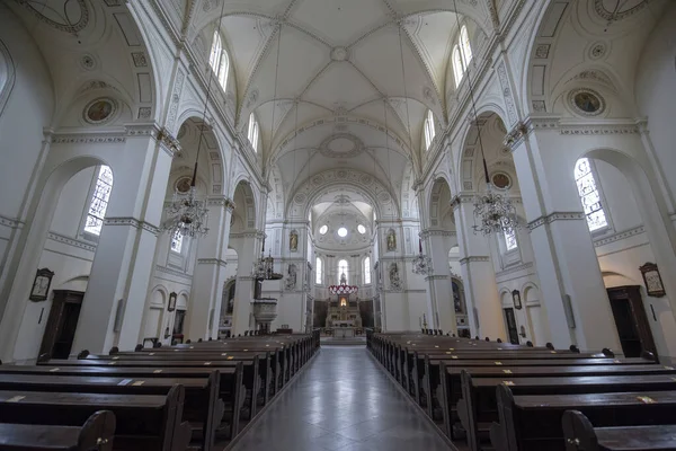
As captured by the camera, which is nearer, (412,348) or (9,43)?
(412,348)

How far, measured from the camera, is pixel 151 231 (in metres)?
7.42

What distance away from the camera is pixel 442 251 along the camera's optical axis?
1512cm

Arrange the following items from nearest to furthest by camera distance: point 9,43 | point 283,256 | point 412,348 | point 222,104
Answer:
1. point 412,348
2. point 9,43
3. point 222,104
4. point 283,256

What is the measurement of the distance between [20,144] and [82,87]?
6.92 ft

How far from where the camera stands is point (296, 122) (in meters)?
17.3

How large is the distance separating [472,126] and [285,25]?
27.1 feet

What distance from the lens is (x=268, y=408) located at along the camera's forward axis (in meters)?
4.88

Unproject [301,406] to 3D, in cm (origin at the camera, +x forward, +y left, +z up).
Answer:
(500, 61, -301)

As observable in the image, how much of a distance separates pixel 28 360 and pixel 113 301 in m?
4.80

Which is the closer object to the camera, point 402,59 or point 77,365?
point 77,365

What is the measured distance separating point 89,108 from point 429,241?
14101mm

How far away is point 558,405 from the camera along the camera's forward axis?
1915mm

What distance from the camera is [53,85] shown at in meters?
8.09

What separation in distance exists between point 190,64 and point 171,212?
5.06 metres

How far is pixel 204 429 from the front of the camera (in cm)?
271

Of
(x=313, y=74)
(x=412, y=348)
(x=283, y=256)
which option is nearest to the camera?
(x=412, y=348)

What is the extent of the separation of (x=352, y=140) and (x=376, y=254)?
9.75m

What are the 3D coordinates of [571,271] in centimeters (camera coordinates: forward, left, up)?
(652, -507, -99)

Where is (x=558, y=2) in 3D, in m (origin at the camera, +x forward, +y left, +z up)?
(6.68, -4.89, 4.94)

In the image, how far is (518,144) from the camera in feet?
26.2

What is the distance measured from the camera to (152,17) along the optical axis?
7.44m

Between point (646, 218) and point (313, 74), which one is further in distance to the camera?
point (313, 74)
